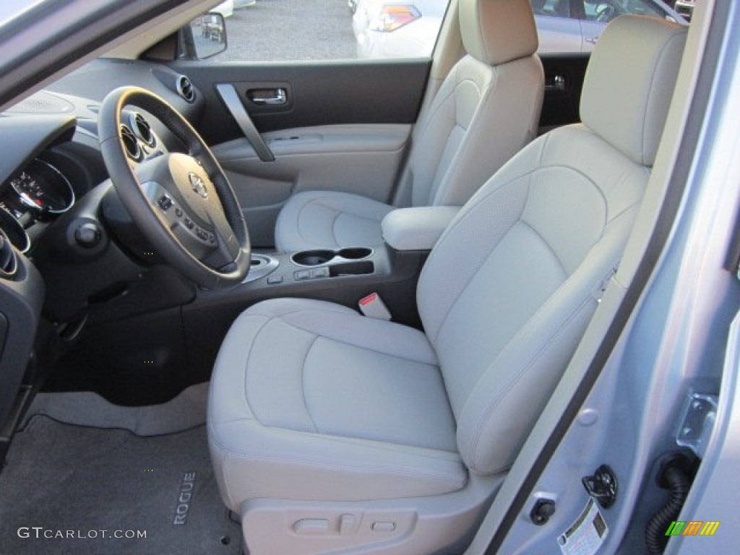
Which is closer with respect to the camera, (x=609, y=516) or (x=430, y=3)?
(x=609, y=516)

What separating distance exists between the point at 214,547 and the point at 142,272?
64 centimetres

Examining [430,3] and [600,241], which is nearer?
[600,241]

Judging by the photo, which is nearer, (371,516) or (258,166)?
(371,516)

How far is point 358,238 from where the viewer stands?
7.28 ft

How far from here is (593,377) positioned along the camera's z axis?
3.11 ft

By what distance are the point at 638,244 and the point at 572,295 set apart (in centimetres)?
17

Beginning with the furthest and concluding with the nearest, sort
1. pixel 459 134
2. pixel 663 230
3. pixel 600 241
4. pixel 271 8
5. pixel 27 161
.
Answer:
pixel 271 8 > pixel 459 134 > pixel 27 161 > pixel 600 241 > pixel 663 230

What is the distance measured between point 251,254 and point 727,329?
1159mm

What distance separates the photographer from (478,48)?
1.94 metres

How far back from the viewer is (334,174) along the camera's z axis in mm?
2645

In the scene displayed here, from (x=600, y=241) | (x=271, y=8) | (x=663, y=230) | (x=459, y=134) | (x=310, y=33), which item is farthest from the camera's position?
(x=271, y=8)

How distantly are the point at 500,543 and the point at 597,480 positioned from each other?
8.5 inches

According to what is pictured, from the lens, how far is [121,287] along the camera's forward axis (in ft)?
5.16

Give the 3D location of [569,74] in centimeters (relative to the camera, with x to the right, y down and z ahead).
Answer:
(76, -77, 266)

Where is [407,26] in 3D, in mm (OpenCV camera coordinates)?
(170, -1126, 3117)

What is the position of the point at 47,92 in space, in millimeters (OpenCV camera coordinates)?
(-923, -530, 1989)

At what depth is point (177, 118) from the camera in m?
1.63

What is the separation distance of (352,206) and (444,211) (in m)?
0.69

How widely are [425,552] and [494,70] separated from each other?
1.28 metres

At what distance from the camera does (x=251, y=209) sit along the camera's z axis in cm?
265

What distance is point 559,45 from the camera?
2990mm

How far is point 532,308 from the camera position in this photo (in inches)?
47.6
